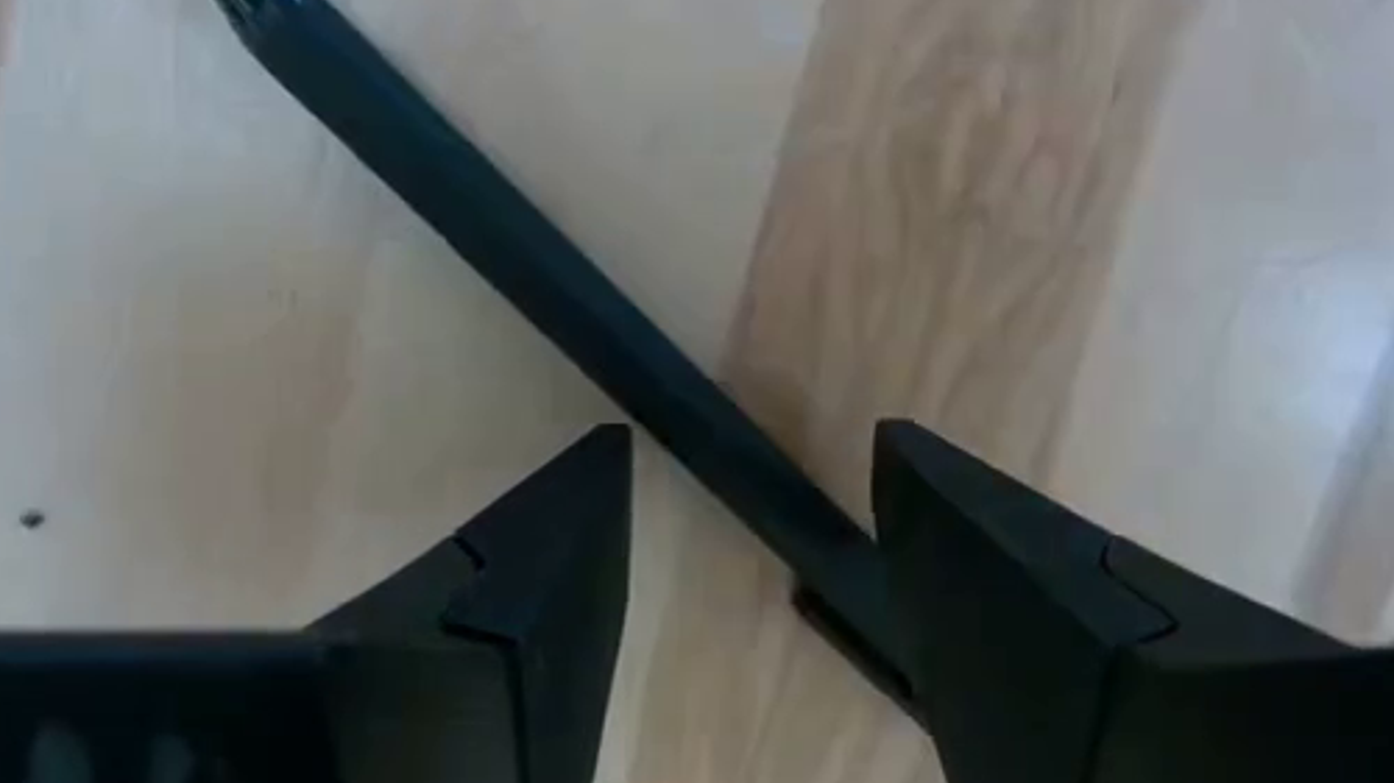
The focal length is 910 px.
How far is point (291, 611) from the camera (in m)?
0.112
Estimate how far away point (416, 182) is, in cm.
10.3
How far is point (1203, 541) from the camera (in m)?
0.127
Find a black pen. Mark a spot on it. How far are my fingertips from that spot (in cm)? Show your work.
Where the fingertips would meet: at (759, 468), depth ≈ 11.0 cm
Black pen: at (419, 163), depth ≈ 10.3 cm
Forward = object depth - fingertip depth = 10.3 - 11.0 = -0.7 cm
Right of the fingertips ≈ -3.9 cm
Down from the fingertips ≈ -3.6 cm
Straight-line distance = √(forward² + right² + down²) = √((-0.7)² + (-3.9)² + (-3.6)²) = 5.4 cm
